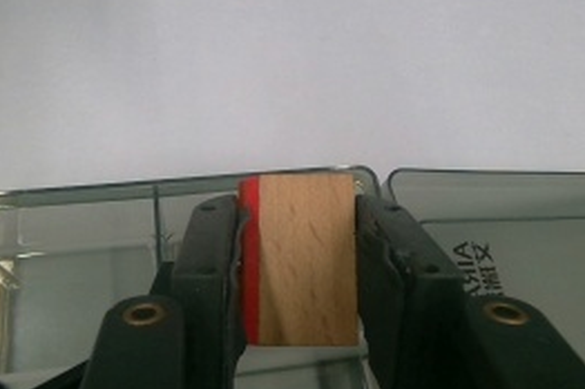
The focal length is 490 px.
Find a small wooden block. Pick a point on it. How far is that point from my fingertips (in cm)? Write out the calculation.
Where the fingertips would meet: pixel (292, 231), depth: about 11.2 cm
Small wooden block: pixel (298, 244), depth: about 8.4 cm
Ahead = object depth - fingertip depth = 8.4 - 11.2 = -2.8 cm
Right of the fingertips: about -0.1 cm
Down from the fingertips: about 0.1 cm
Distance = sqrt(ahead^2 + right^2 + down^2) = sqrt((-2.8)^2 + (-0.1)^2 + 0.1^2) = 2.8 cm
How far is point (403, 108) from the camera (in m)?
0.212
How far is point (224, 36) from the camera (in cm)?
22.0
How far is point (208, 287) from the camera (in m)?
0.066
